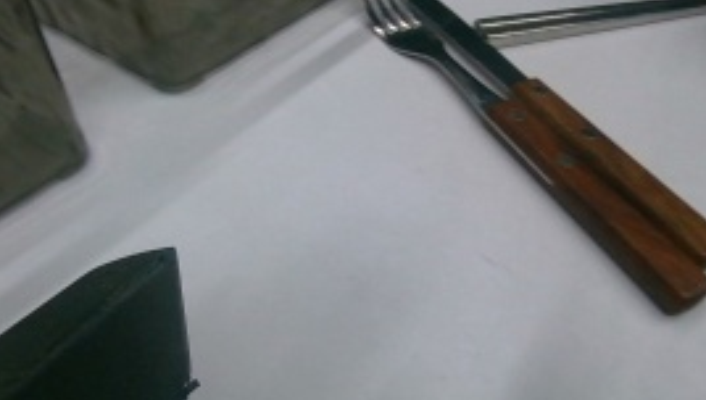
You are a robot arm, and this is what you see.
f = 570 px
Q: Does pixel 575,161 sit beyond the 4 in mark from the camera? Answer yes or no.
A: yes
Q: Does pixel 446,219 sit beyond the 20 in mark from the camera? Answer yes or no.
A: no
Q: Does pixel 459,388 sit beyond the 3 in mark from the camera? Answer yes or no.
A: yes
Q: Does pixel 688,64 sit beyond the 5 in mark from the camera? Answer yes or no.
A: yes
